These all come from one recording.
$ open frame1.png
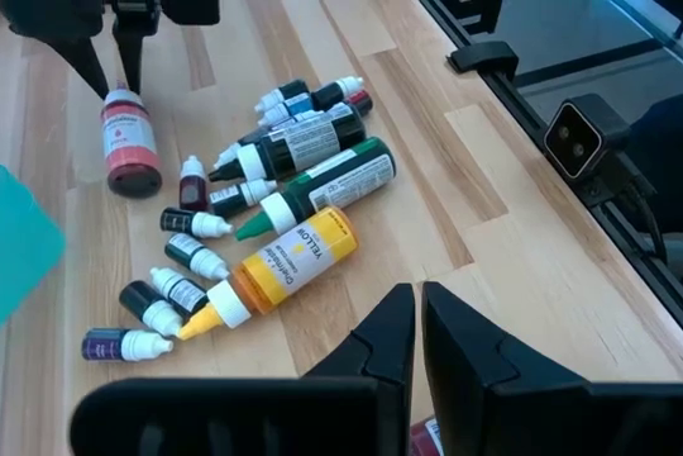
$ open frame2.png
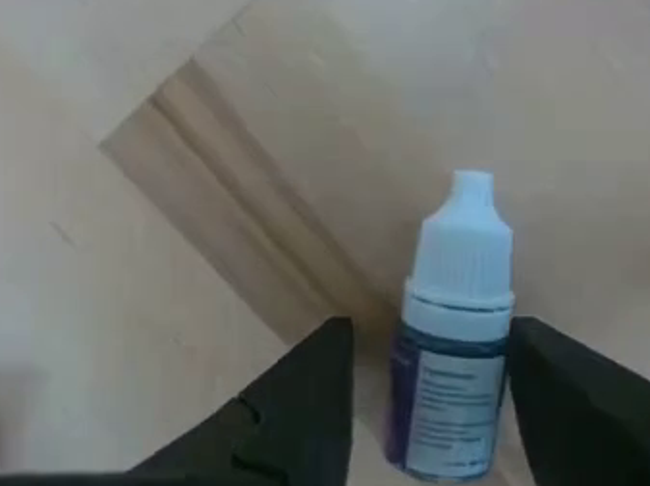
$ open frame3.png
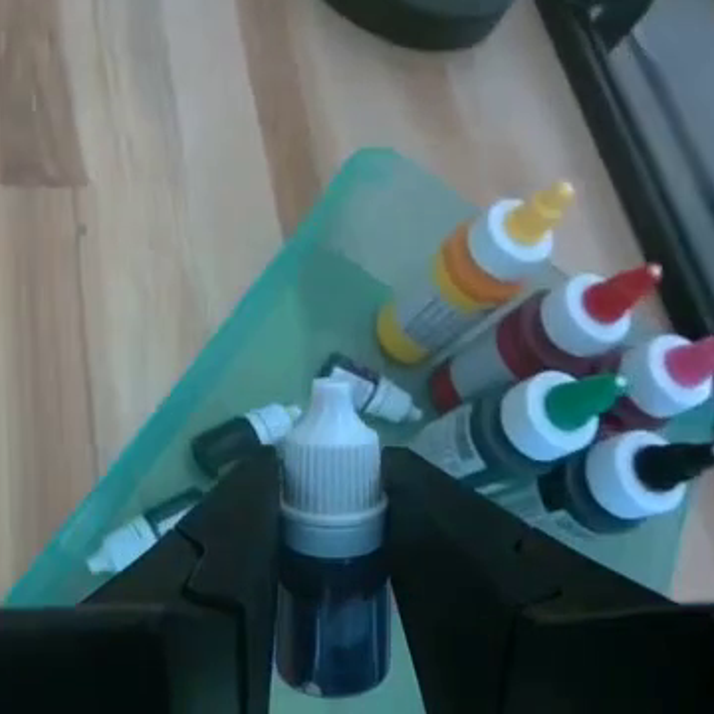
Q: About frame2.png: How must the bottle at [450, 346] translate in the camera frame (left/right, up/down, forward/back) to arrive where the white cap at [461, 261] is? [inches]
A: right 0.1, then up 0.5, then forward 0.1
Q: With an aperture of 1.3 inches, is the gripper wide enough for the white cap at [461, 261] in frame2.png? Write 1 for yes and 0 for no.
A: 1
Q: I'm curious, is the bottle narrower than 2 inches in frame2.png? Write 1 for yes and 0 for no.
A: 1
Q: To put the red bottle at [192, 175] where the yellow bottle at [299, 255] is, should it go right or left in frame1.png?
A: right
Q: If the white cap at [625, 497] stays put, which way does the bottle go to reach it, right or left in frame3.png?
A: right
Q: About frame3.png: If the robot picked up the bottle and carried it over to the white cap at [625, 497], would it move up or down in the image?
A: down
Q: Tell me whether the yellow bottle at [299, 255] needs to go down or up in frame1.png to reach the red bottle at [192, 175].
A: up
